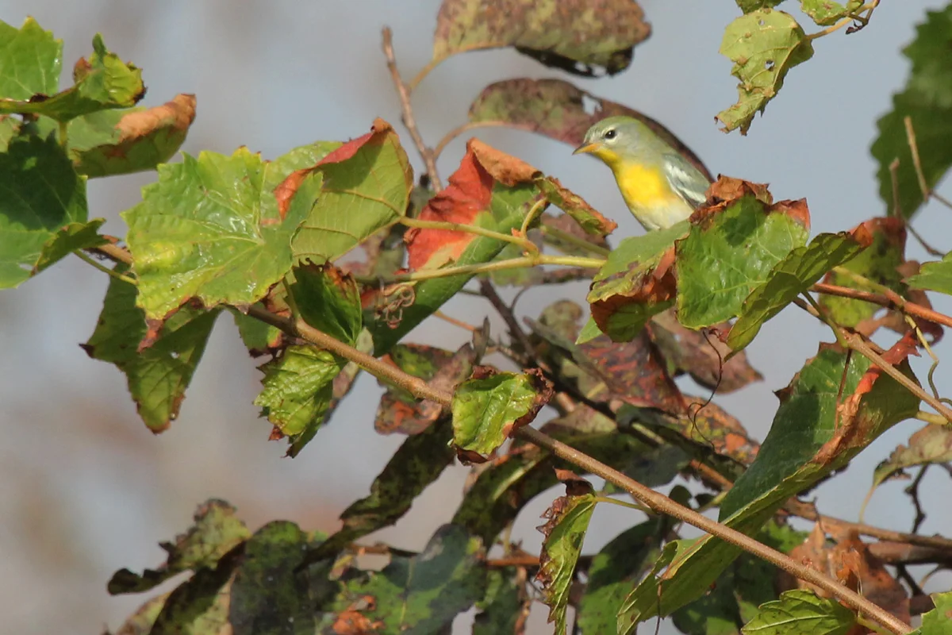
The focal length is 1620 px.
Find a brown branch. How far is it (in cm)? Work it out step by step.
Location: (409, 110)
Edge pixels: (382, 30), (438, 190)
Size in the image = √((438 − 382)² + (190 − 30)²) = 170 px
True size ≈ 5.7 cm
Depth = focal length × true size / size in the image = 1620 × 5.7 / 170 = 54.3 cm
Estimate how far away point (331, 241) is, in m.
0.419
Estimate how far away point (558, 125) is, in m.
0.556
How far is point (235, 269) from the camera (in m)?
0.387
